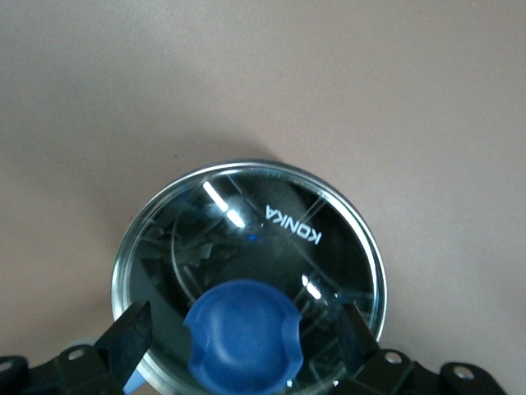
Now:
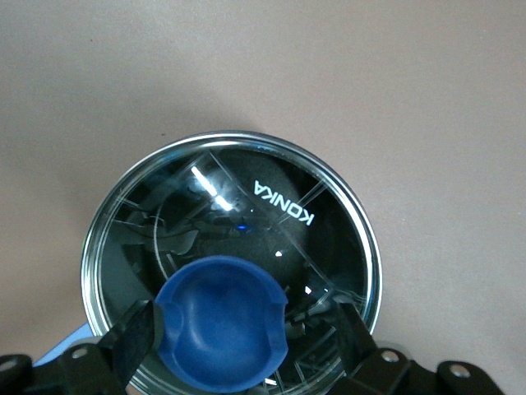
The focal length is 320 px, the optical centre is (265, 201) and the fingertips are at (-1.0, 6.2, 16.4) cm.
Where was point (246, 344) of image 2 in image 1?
[266, 355]
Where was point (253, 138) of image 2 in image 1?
[262, 166]
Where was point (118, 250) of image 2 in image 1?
[138, 264]
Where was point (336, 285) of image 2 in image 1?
[344, 289]
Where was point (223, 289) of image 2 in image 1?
[243, 309]
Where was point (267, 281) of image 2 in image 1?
[282, 300]
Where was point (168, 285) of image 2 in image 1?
[195, 307]
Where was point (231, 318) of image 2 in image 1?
[251, 334]
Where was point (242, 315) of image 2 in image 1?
[261, 331]
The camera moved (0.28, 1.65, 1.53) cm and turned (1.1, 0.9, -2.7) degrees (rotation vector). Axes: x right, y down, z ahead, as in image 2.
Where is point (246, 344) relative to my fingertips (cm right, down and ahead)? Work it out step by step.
Same point in image 1: (266, 355)
Lens distortion: small
With the camera's turn undone = (266, 355) rotated by (-1.1, -0.9, 2.7) degrees = (253, 362)
Shift in y = 362 − 344 = 18 px
Pixels from centre = 362 − 201 = 161 px
Depth = (focal length × move down − pixels from centre × move ahead) ÷ shift = (320 × 1.65 − 161 × 1.53) ÷ 18 = (528 − 246.33) ÷ 18 = 281.67 ÷ 18 = 15.6 cm
Right of the camera = (x − centre x) × depth ÷ focal length = (246 − 265) × 15.6 ÷ 320 = -0.9 cm
Down from the camera = (y − centre y) × depth ÷ focal length = (344 − 201) × 15.6 ÷ 320 = 7.0 cm
From the fingertips = (right, down, depth) − fingertips = (-0.9, 7.0, 15.6) − (-1.0, 6.2, 16.4) = (0.1, 0.8, -0.8) cm
Is that point where the fingertips would close? yes
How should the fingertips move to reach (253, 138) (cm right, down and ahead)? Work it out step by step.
Same point in image 1: (262, 166)
Lens distortion: small
With the camera's turn undone = (262, 166) rotated by (-1.1, -0.9, 2.7) degrees = (258, 172)
Shift in y = 172 − 138 = 34 px
Pixels from centre = 172 − 201 = -29 px
Depth = (focal length × move down − pixels from centre × move ahead) ÷ shift = (320 × 1.65 − (-29) × 1.53) ÷ 34 = (528 − (-44.37)) ÷ 34 = 572.37 ÷ 34 = 16.8 cm
Right of the camera = (x − centre x) × depth ÷ focal length = (253 − 265) × 16.8 ÷ 320 = -0.6 cm
Down from the camera = (y − centre y) × depth ÷ focal length = (138 − 201) × 16.8 ÷ 320 = -3.3 cm
From the fingertips = (right, down, depth) − fingertips = (-0.6, -3.3, 16.8) − (-1.0, 6.2, 16.4) = (0.4, -9.5, 0.4) cm
Is that point where the fingertips would close? no
